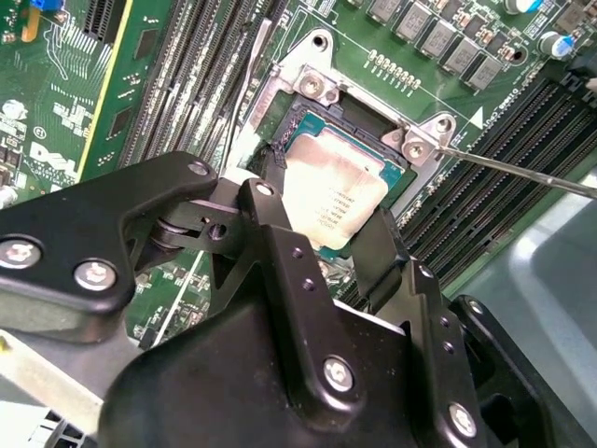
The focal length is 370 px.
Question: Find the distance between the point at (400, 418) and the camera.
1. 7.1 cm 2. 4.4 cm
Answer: 1

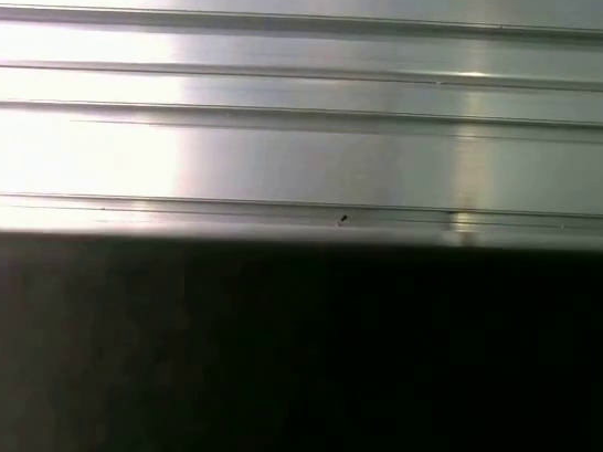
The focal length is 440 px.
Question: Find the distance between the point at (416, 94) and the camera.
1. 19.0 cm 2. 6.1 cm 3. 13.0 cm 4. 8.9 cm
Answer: 1

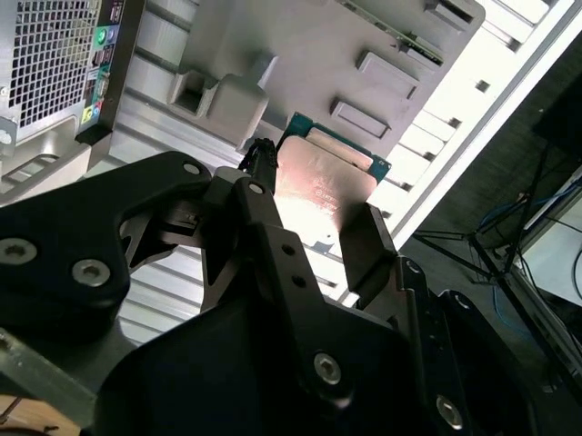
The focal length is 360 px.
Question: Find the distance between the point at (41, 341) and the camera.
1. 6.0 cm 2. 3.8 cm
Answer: 1

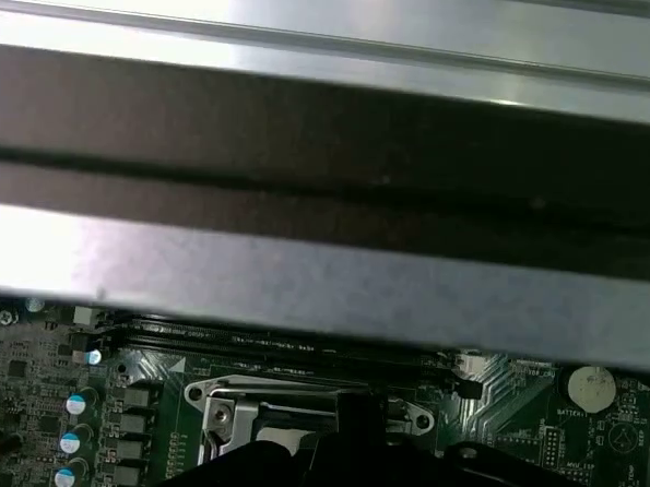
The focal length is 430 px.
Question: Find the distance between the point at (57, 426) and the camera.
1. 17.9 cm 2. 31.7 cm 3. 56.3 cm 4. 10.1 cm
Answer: 1

